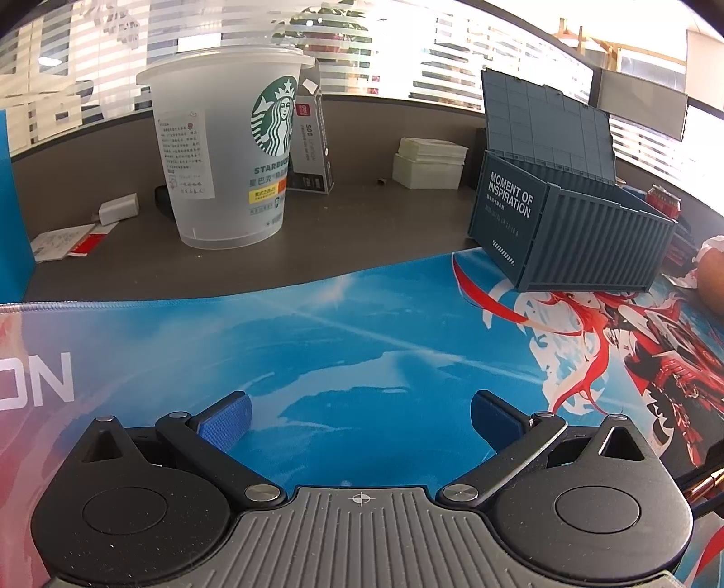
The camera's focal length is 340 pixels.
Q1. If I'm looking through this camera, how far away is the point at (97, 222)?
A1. approximately 33 cm

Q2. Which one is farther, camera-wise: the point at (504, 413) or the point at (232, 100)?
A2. the point at (232, 100)

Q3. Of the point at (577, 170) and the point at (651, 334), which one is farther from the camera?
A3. the point at (577, 170)

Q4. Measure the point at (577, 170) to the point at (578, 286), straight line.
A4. approximately 15 cm

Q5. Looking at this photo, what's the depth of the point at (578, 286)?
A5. approximately 27 cm

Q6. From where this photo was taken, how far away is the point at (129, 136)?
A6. approximately 30 cm

